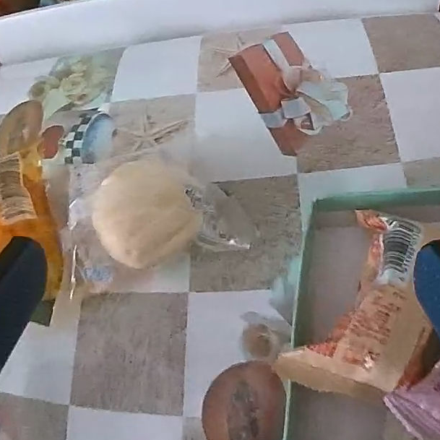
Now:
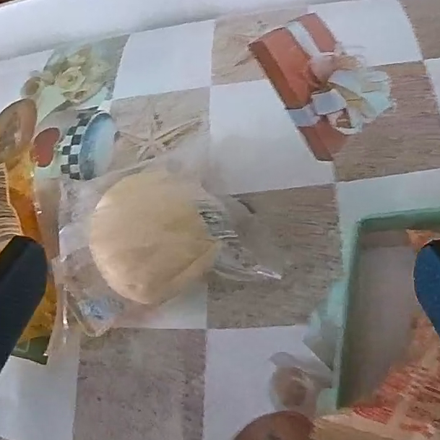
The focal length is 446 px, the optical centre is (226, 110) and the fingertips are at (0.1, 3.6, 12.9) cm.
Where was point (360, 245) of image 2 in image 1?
[315, 222]
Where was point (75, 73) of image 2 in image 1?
[78, 79]
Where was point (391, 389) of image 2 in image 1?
[337, 329]
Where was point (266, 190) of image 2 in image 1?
[241, 179]
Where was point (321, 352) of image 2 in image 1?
[284, 312]
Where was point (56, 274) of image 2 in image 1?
[65, 243]
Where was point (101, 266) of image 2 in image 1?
[103, 234]
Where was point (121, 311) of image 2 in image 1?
[117, 273]
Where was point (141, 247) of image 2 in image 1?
[137, 218]
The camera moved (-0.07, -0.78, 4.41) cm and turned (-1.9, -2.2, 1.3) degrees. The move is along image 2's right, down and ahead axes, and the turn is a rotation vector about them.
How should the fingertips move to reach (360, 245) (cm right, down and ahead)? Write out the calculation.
In image 1: (315, 222)
Lens distortion: too large to triangulate
Depth by eye ≈ 16.8 cm
Right of the camera ≈ 5.4 cm
Down from the camera ≈ 5.4 cm
Offset = (right, down, depth) - fingertips = (5.4, 5.4, 16.8) - (0.1, 3.6, 12.9) = (5.3, 1.8, 3.9) cm
Is that point where the fingertips would close? no
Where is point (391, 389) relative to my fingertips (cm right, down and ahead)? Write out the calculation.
In image 1: (337, 329)
Lens distortion: too large to triangulate
Depth by eye ≈ 11.3 cm
Right of the camera ≈ 5.2 cm
Down from the camera ≈ 8.7 cm
Offset = (right, down, depth) - fingertips = (5.2, 8.7, 11.3) - (0.1, 3.6, 12.9) = (5.1, 5.1, -1.6) cm
Is that point where the fingertips would close? no
